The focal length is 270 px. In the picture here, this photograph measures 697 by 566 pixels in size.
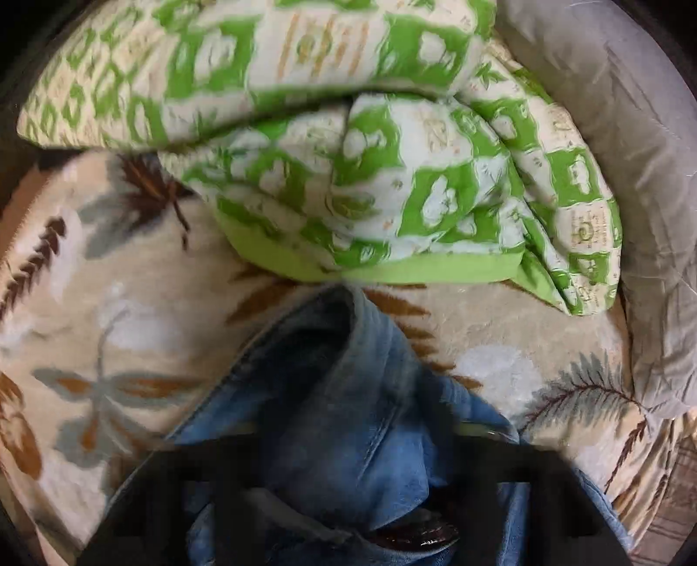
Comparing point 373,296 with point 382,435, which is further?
point 373,296

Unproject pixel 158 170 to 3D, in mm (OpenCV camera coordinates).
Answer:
(-133, -94, 130)

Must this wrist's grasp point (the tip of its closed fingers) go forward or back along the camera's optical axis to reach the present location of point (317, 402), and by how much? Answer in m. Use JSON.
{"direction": "back", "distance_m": 0.038}

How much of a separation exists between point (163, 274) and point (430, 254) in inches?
6.04

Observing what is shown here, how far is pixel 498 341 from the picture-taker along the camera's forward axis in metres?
0.151

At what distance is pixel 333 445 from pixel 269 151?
5.52 inches

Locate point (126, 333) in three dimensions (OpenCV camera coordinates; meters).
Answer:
(-0.133, 0.015, 0.115)

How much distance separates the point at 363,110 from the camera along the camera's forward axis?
100mm

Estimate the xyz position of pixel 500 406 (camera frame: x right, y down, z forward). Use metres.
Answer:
(0.093, 0.063, 0.143)

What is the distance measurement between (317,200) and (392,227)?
0.127ft

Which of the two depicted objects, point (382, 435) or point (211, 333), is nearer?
point (382, 435)

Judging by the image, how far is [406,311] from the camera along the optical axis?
144mm

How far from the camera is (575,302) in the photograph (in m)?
0.158

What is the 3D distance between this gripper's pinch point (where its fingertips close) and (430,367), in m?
0.043

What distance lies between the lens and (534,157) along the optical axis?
0.121 meters

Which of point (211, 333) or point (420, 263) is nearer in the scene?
point (211, 333)

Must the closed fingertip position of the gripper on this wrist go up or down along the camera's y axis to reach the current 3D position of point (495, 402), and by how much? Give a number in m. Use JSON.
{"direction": "down", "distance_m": 0.023}

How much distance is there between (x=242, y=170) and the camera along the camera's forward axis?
12.5 cm

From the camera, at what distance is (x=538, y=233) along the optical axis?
14.7cm

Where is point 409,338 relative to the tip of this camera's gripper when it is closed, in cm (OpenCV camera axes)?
(3.0, -1.9, 1.3)

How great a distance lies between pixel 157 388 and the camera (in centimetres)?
11.3

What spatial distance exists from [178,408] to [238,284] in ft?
0.249

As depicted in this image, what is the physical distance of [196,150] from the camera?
0.124m

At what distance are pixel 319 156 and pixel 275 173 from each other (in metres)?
0.025

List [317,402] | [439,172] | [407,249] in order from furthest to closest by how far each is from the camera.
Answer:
1. [407,249]
2. [439,172]
3. [317,402]

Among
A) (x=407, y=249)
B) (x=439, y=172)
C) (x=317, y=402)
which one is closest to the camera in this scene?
(x=317, y=402)

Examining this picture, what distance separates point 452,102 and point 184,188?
0.548 ft
